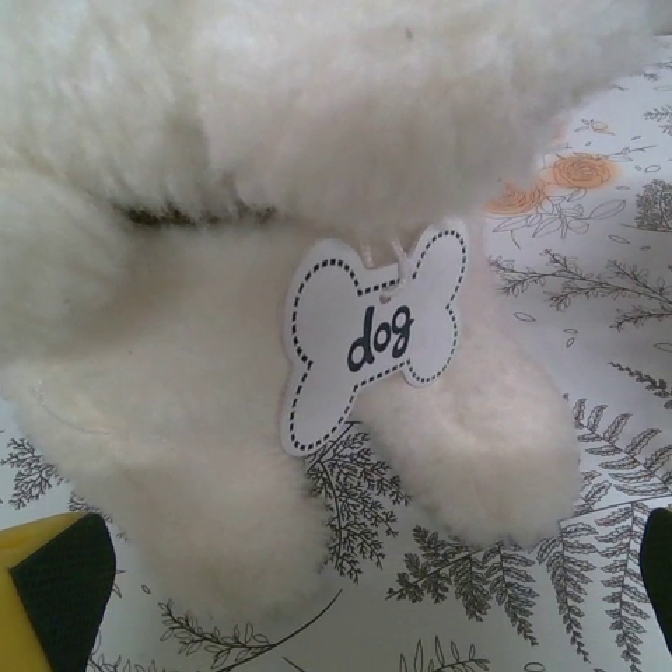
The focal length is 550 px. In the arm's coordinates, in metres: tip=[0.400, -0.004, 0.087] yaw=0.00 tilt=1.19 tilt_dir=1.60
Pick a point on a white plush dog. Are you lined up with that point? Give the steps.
White plush dog: pixel (370, 119)
Where the gripper would land if lowered vertically: (395, 638)
Gap right in the image ≈ 0.005 m, after correcting for the viewing angle (in raw pixels, the point is left of the landing spot)
Gap up in the image ≈ 0.011 m
Image right, in the arm's axes = (cos(yaw), sin(yaw)) = (cos(0.00), sin(0.00)) = (1.000, 0.000)
Image up, in the arm's axes = (-sin(yaw), cos(yaw)) = (0.000, 1.000)
Move = gap right × image right + gap up × image up = 0.005 × (1.000, 0.000) + 0.011 × (0.000, 1.000) = (0.005, 0.011) m
Goal = tip + move = (0.400, -0.004) + (0.005, 0.011) = (0.405, 0.007) m
Length of the move = √(0.005² + 0.011²) = 0.012 m
Lined up (within 0.02 m)? 0.012 < 0.02, so yes
